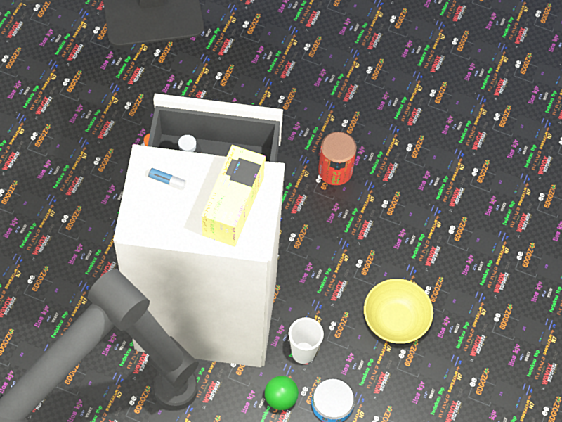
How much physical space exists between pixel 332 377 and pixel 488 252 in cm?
43.7

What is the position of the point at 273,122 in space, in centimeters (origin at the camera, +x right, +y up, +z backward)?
(-1.3, 15.9, -231.5)

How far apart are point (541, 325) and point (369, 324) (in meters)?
0.361

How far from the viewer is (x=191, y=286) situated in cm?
228.7

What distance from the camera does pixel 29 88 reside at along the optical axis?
2.886 metres

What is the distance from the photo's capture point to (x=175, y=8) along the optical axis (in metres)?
2.984

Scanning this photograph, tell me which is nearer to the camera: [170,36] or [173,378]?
[173,378]

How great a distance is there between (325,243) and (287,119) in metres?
0.310

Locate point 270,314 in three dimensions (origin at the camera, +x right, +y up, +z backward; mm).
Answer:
(-21, -202, -2551)

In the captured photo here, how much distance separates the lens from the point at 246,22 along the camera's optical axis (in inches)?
117.52

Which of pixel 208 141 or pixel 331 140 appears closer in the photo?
pixel 208 141

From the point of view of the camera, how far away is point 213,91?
289.7cm

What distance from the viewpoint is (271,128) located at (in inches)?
91.65

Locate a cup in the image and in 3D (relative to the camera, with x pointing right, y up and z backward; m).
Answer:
(305, 339), at (0.049, -0.259, -2.618)

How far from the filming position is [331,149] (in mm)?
2714

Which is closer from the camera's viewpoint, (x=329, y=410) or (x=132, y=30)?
(x=329, y=410)

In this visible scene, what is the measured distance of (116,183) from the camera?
2.786 m

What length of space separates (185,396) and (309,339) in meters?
0.275

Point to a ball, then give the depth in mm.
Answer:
[281, 392], 2518 mm
